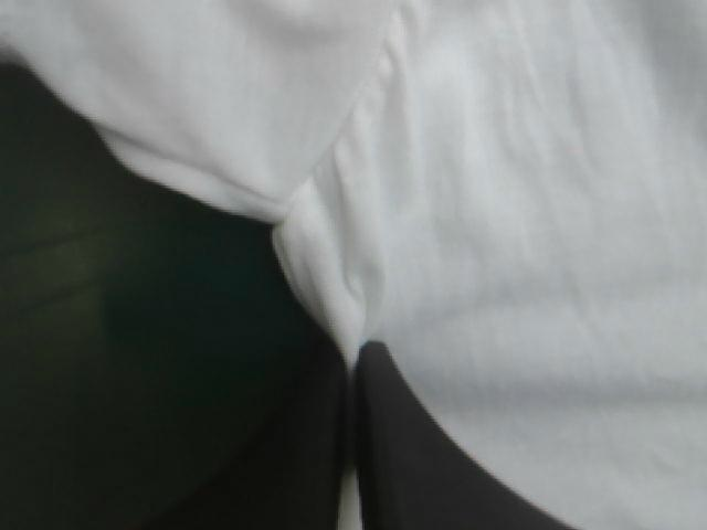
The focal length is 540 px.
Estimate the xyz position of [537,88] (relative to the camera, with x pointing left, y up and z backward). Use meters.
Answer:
(-0.039, 0.031, -0.115)

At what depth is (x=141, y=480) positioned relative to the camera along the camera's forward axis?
0.122m

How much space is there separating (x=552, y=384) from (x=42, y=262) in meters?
0.111

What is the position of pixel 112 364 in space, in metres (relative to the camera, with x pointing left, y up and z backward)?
(0.049, -0.027, -0.115)

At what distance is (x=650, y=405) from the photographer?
12.9 cm

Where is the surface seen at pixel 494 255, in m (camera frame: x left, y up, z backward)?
(-0.031, -0.004, -0.118)

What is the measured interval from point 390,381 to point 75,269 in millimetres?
65

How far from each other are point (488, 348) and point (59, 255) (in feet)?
0.299

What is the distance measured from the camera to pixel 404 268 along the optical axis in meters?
0.116

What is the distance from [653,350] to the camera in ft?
0.412

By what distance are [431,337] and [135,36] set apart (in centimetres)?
8.3

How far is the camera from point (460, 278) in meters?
0.118

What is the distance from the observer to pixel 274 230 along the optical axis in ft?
0.360

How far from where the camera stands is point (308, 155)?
11.0cm

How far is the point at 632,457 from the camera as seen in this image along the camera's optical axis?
0.132 metres

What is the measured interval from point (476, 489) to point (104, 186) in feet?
0.274

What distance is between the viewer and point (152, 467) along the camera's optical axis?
0.399 ft
